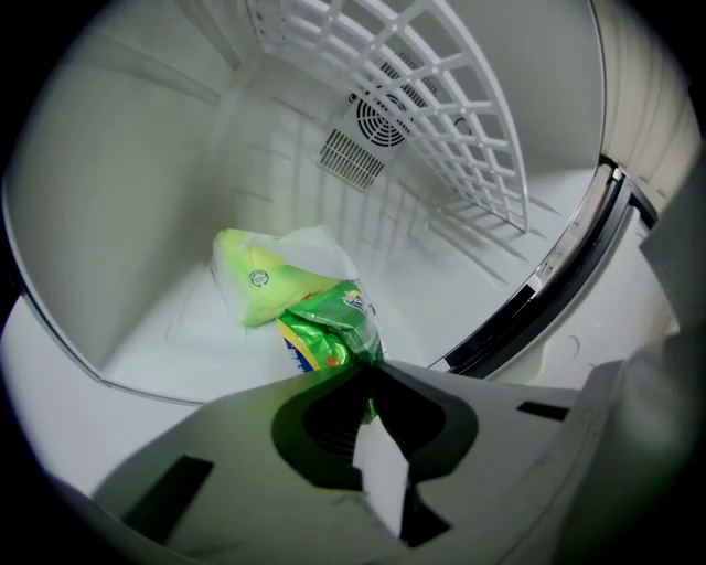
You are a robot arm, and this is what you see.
A string stretched from the paler bottle at column 259, row 281 to the green packet at column 327, row 331 would measure 6.8 cm.
Along the camera's viewing axis, the green packet at column 327, row 331 is 10.5 cm out.
The camera sees the paler bottle at column 259, row 281 at a depth of 12.0 cm.
